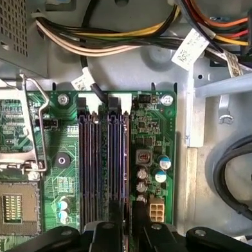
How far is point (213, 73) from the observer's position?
0.600 ft

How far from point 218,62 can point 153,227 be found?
11.9 centimetres

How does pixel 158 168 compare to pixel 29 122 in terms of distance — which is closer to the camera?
pixel 29 122

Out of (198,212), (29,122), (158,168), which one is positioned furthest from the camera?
(198,212)

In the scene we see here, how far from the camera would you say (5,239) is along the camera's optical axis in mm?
182

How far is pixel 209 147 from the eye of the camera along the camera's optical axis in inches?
7.72

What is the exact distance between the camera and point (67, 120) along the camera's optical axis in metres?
0.18

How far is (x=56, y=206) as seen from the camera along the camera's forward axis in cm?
18.1

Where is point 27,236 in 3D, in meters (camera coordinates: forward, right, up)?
(0.181, -0.074, -0.083)

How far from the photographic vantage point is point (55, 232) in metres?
0.10

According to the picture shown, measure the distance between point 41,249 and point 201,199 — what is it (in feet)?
0.47

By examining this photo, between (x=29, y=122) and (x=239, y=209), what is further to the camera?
(x=239, y=209)

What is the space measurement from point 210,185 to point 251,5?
123 mm

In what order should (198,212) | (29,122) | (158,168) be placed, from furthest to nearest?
(198,212) → (158,168) → (29,122)

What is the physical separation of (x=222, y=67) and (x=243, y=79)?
78 mm

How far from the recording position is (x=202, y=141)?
0.611 ft

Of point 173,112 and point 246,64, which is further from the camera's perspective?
point 173,112

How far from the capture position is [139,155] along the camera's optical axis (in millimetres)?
174

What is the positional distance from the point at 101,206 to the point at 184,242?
3.10 inches

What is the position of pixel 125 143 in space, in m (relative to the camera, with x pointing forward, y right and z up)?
(0.167, 0.000, -0.011)

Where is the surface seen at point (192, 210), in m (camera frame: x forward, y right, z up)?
(0.199, 0.052, -0.066)

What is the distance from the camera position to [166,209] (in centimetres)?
18.3

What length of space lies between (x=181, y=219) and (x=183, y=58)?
0.394 feet
